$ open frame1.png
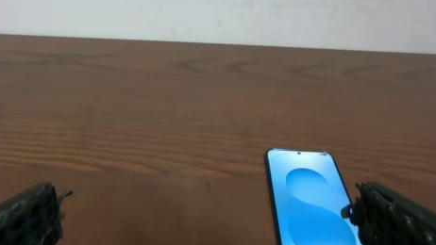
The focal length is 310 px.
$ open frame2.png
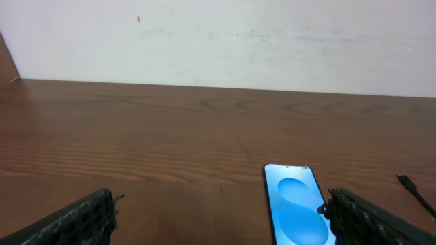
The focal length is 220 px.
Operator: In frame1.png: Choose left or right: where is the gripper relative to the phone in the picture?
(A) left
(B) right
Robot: A
